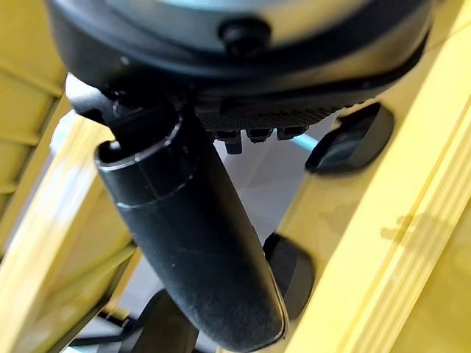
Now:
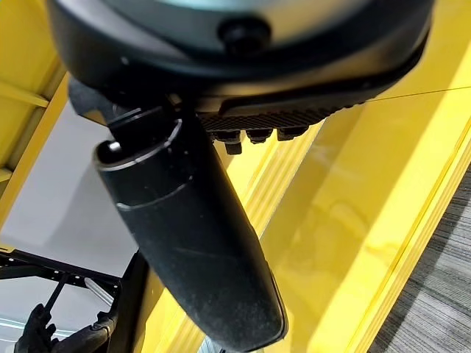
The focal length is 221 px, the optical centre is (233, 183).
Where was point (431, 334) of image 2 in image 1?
out of view
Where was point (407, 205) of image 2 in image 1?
out of view
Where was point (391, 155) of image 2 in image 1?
out of view
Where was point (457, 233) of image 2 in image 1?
out of view
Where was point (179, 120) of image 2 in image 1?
on the gripper
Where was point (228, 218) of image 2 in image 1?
on the gripper
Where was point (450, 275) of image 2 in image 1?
out of view
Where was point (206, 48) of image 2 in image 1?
on the gripper
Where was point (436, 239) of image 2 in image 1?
out of view
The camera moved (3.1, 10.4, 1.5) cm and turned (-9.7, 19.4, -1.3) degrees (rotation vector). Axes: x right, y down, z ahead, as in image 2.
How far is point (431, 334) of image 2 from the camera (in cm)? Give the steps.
In image 1: out of view, so can't triangulate
Depth by eye ≈ 46.4 cm
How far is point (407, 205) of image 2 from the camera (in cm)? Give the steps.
In image 1: out of view, so can't triangulate
Depth by eye ≈ 44.7 cm
